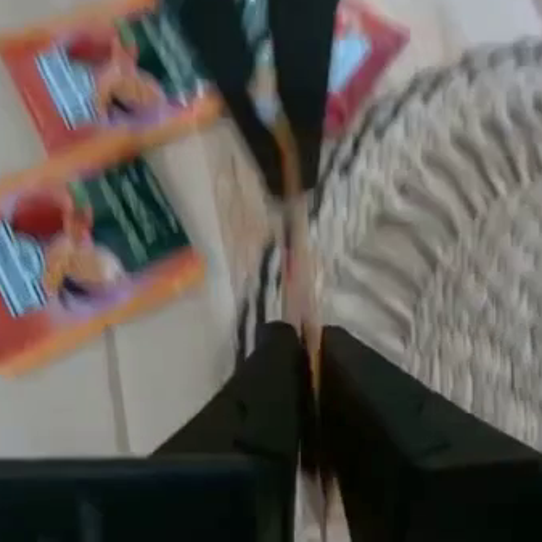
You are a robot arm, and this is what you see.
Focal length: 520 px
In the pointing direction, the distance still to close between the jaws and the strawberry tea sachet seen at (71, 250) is 0.080 m.
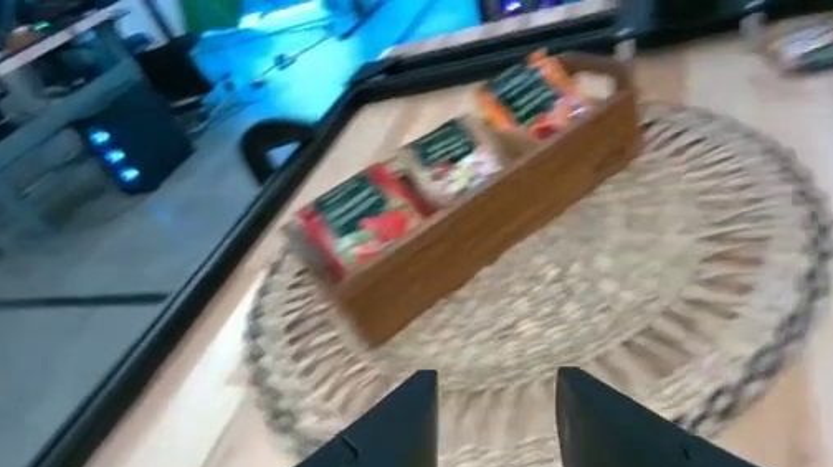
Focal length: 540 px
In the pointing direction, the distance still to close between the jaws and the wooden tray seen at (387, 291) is 0.198 m.
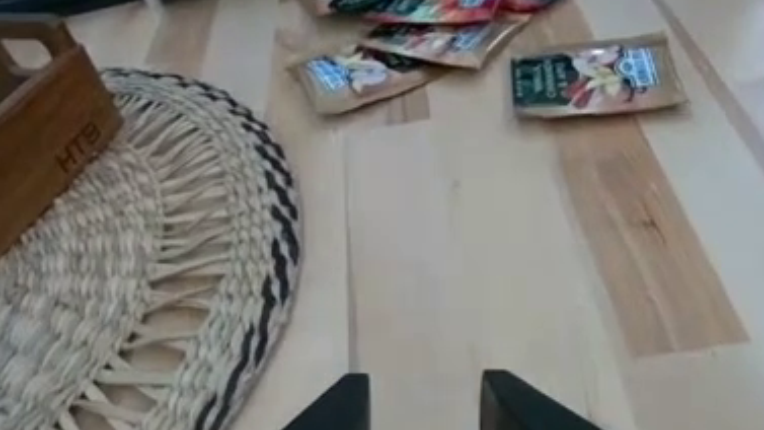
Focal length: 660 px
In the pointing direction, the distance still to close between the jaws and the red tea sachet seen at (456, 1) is 0.314 m.
